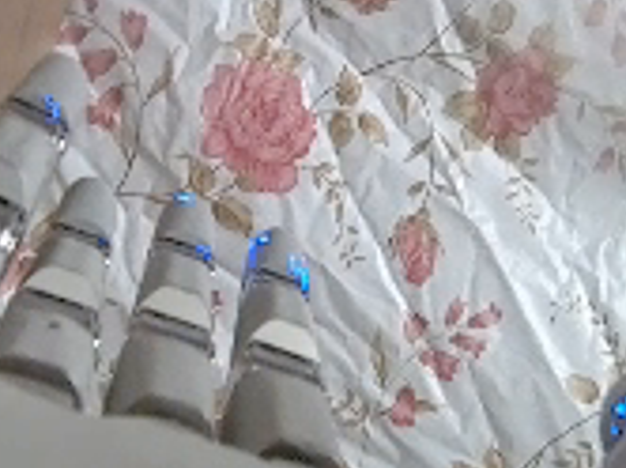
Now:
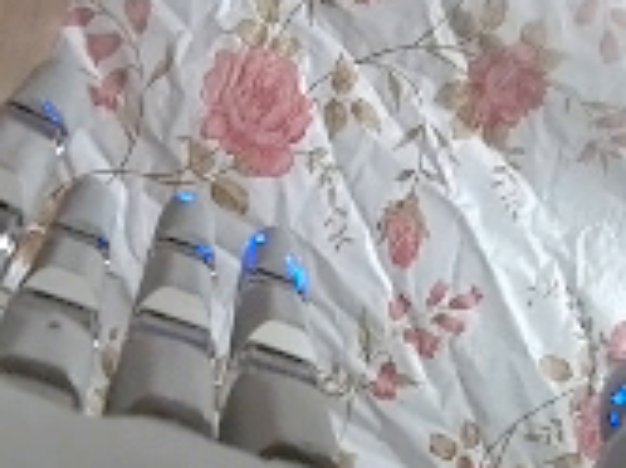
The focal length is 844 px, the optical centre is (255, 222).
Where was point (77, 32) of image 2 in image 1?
[70, 49]
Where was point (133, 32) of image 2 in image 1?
[129, 48]
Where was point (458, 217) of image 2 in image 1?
[473, 231]
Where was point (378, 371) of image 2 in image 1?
[395, 397]
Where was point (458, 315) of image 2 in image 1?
[477, 334]
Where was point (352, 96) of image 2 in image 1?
[358, 108]
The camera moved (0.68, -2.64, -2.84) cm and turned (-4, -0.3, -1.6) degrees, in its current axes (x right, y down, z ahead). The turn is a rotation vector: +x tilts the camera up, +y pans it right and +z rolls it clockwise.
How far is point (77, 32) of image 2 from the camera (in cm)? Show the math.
In image 1: (70, 49)
Lens distortion: small, but non-square pixels can throw off triangulation
Depth ≈ 55.8 cm
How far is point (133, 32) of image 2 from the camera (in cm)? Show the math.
In image 1: (129, 48)
Lens distortion: small, but non-square pixels can throw off triangulation
Depth ≈ 56.1 cm
